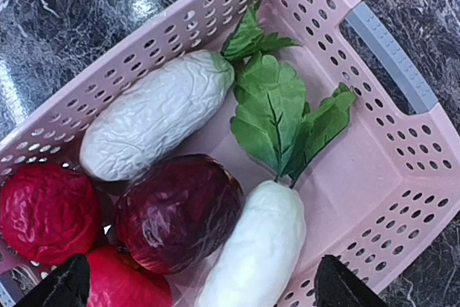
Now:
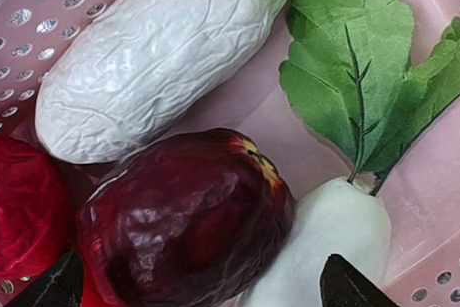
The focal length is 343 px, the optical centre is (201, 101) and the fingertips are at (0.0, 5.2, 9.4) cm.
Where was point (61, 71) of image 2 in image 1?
[106, 121]
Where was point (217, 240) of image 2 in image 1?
[203, 205]
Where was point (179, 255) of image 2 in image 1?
[184, 213]
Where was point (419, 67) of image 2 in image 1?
[312, 113]
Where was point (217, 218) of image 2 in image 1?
[203, 192]
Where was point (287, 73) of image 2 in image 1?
[235, 123]
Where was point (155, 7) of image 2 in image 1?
[164, 86]
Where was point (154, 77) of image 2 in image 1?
[164, 124]
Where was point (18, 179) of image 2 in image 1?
[75, 187]
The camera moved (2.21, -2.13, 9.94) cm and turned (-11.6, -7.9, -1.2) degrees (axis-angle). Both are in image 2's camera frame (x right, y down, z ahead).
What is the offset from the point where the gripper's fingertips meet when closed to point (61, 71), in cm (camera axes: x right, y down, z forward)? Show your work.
In image 1: (106, 121)
Lens distortion: small
Without the rotation = (106, 121) rotated by (11.6, 7.9, 1.2) degrees = (155, 50)
Shift in x = 155 − 61 = 94 px
Pixels from centre = 155 − 201 = -46 px
Depth = (focal length × move right − pixels from centre × move ahead) / shift = (343 × 2.21 − (-46) × 9.94) / 94 = (758.03 − (-457.24)) / 94 = 1215.27 / 94 = 12.9 cm
Right of the camera ≈ -5.7 cm
Down from the camera ≈ -1.2 cm
Offset = (right, down, depth) − fingertips = (-5.7, -1.2, 12.9) − (0.0, 5.2, 9.4) = (-5.7, -6.4, 3.5) cm
Between the fingers? no
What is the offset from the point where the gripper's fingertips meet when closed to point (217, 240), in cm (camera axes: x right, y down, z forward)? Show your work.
In image 1: (203, 205)
Lens distortion: small
Without the rotation = (203, 205) rotated by (11.6, 7.9, 1.2) degrees = (248, 134)
Shift in y = 134 − 240 = -106 px
Pixels from centre = 134 − 101 = 33 px
Depth = (focal length × move down − pixels from centre × move ahead) / shift = (343 × (-2.13) − 33 × 9.94) / (-106) = (-730.59 − 328.02) / (-106) = -1058.61 / (-106) = 10.0 cm
Right of the camera ≈ 0.5 cm
Down from the camera ≈ 4.3 cm
Offset = (right, down, depth) − fingertips = (0.5, 4.3, 10.0) − (0.0, 5.2, 9.4) = (0.5, -0.9, 0.6) cm
Between the fingers? maybe
